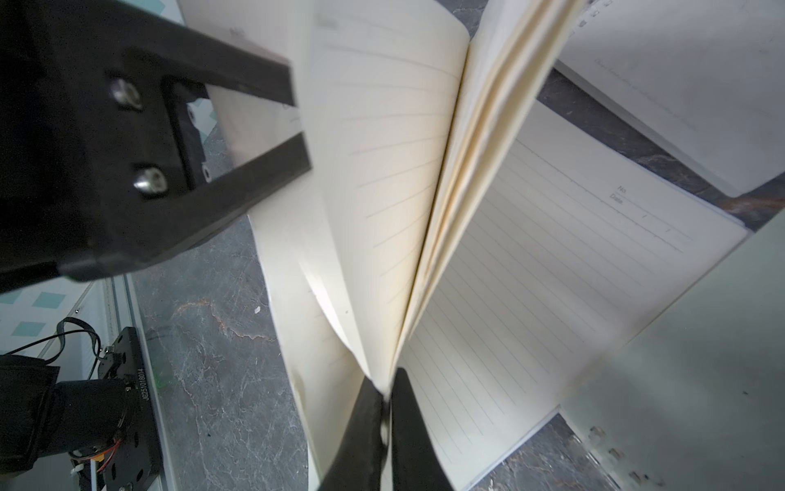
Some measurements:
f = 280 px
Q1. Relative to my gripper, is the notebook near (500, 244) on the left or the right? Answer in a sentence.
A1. In this image, the notebook near (500, 244) sits on the gripper's right.

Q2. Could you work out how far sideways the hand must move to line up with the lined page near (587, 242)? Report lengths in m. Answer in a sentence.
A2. The side offset from the fingertips to the lined page near (587, 242) works out to 0.121 m right.

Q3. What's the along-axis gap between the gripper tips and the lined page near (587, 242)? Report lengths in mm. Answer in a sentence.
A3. The approach-axis offset between the TCP and the lined page near (587, 242) is 87 mm.

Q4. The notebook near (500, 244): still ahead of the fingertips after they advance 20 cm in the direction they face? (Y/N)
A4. N.

